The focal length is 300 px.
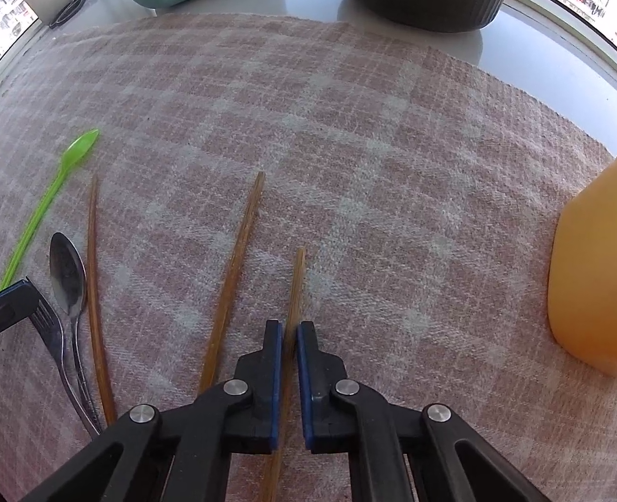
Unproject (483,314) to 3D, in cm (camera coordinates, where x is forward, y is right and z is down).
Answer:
(12.4, 8.4, 3.0)

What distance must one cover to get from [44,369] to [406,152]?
0.260m

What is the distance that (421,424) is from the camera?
65 millimetres

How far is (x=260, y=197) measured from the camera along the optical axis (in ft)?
0.479

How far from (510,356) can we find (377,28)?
0.772 ft

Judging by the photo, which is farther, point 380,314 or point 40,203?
point 40,203

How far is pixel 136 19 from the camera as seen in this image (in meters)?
0.221

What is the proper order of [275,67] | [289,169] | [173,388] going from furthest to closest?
[275,67]
[289,169]
[173,388]

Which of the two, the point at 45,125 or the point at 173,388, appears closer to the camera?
the point at 173,388

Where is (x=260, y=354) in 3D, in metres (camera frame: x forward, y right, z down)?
(0.094, -0.016, 0.034)

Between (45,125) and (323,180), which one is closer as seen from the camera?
(323,180)

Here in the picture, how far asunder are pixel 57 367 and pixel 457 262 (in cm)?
23.7

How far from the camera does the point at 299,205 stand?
0.144m

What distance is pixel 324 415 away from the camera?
7.0 cm

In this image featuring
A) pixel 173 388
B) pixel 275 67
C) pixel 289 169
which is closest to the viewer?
pixel 173 388

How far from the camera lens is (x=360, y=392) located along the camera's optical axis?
0.251ft

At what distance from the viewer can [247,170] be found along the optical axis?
15.1 cm

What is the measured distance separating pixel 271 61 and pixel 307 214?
0.117 m

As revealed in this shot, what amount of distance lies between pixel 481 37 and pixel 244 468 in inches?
13.58

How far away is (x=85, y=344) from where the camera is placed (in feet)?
0.431

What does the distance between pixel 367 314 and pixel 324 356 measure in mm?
37

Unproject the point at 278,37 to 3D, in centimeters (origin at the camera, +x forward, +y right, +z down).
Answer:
(18.0, -1.9, -15.8)

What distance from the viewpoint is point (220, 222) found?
0.144 m
